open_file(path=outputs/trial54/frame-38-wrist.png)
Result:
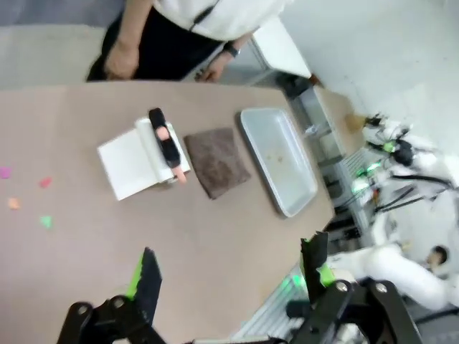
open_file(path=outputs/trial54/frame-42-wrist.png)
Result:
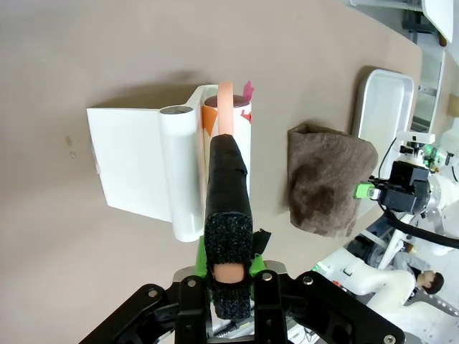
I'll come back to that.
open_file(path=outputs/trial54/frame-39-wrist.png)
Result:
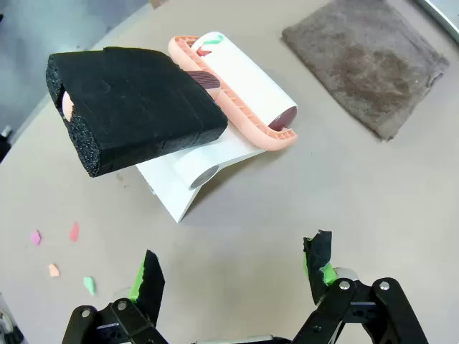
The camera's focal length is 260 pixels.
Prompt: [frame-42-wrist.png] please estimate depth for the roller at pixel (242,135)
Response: About 21 centimeters from the camera.

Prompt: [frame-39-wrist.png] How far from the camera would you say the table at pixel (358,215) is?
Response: The depth is 23 centimeters.

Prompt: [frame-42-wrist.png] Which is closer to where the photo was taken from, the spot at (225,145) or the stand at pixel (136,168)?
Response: Going with the spot at (225,145).

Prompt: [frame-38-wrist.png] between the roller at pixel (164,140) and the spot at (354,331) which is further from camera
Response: The spot at (354,331) sits farther back.

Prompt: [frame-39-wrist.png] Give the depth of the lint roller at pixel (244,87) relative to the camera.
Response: Roughly 19 centimeters from the viewpoint.

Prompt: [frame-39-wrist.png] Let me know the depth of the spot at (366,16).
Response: It's 25 centimeters away.

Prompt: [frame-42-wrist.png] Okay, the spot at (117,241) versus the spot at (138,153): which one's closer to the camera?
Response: It's the spot at (138,153).

